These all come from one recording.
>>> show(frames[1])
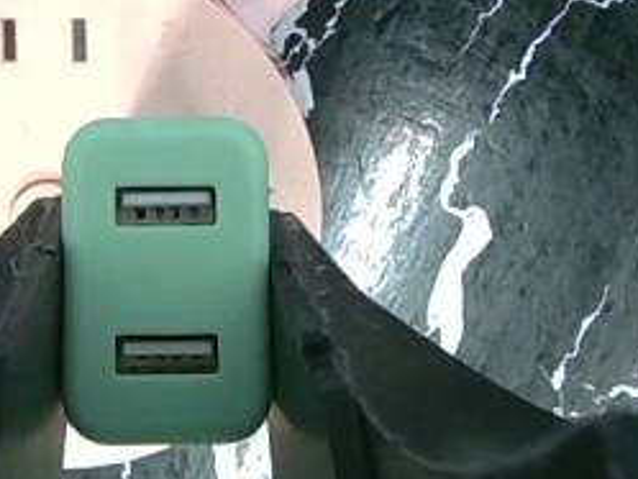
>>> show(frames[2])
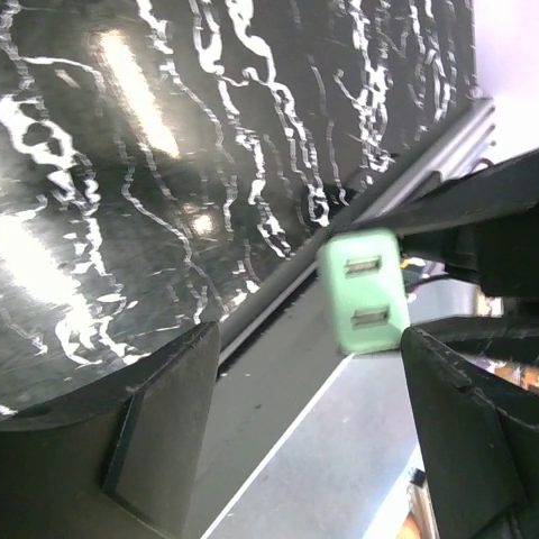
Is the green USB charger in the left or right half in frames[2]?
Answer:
Right.
